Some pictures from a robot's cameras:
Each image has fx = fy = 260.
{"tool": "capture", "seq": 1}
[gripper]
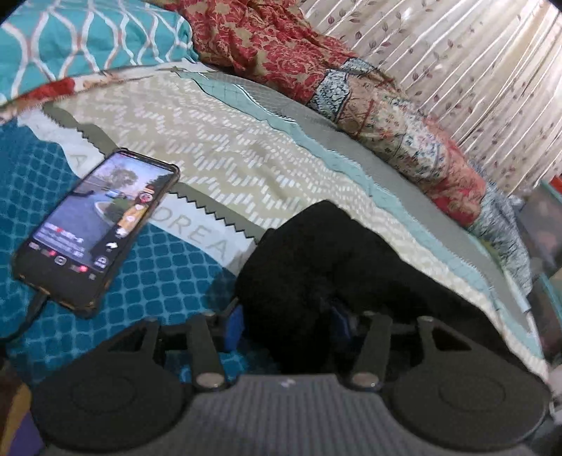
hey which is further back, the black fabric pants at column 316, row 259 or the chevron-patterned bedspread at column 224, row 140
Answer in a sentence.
I think the chevron-patterned bedspread.
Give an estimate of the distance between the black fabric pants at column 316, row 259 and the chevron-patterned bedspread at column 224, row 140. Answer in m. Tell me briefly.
Around 0.212 metres.
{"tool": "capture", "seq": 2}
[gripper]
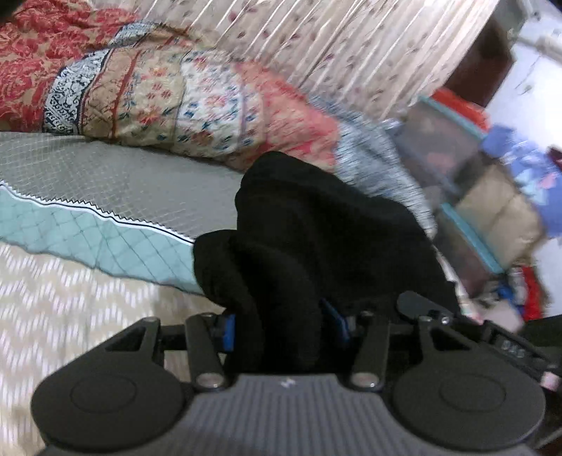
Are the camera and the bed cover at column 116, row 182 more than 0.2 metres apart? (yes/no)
Yes.
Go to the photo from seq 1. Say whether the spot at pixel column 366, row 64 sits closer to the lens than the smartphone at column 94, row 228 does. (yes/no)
No.
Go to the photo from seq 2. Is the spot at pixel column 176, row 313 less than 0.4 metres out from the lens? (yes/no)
Yes.
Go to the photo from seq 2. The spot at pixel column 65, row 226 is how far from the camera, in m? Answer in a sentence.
Its depth is about 0.223 metres.
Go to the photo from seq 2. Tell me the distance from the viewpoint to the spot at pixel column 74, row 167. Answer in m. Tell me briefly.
About 0.281 metres.
